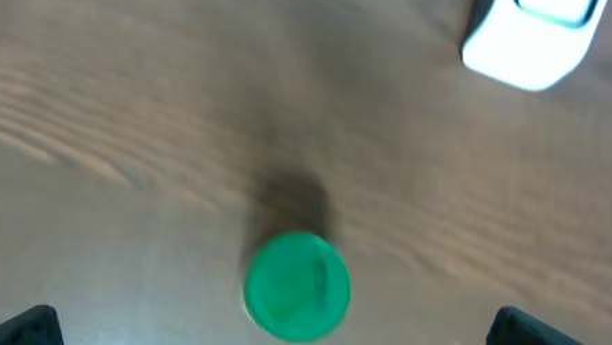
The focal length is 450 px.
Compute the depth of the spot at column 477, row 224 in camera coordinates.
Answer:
40 centimeters
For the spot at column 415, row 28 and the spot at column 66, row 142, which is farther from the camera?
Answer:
the spot at column 415, row 28
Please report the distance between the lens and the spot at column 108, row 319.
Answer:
32 centimeters
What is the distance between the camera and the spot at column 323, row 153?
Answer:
39 centimeters
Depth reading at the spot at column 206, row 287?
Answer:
34 centimeters
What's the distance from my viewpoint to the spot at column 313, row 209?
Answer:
38 centimeters
